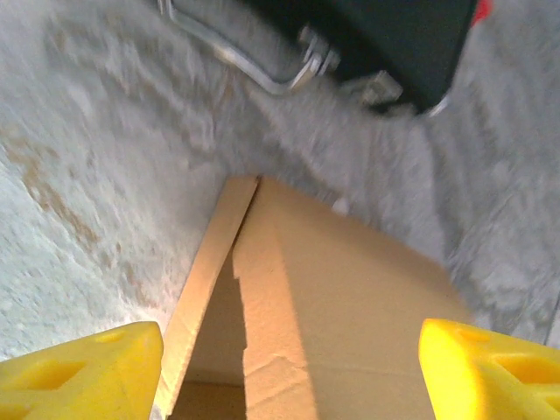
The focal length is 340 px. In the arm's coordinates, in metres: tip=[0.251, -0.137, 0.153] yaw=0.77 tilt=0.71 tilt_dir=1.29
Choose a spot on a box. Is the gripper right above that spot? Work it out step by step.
Box: at (350, 297)
Going straight down, the gripper lands at: (149, 248)
Offset right in the picture ~ 0.081 m
Offset up in the picture ~ -0.023 m
Picture right, in the arm's axes = (cos(yaw), sin(yaw)) = (cos(0.77), sin(0.77)) = (0.718, 0.696)
Picture up, in the arm's axes = (-sin(yaw), cos(yaw)) = (-0.696, 0.718)
Move = offset right * picture right + offset up * picture up = 0.081 * (0.718, 0.696) + (-0.023) * (-0.696, 0.718) = (0.074, 0.040) m
Target = tip + move = (0.251, -0.137) + (0.074, 0.040) = (0.325, -0.097) m
Distance to move = sqrt(0.074**2 + 0.040**2) = 0.084 m
Lined up (within 0.02 m)? 0.084 >= 0.02, so no
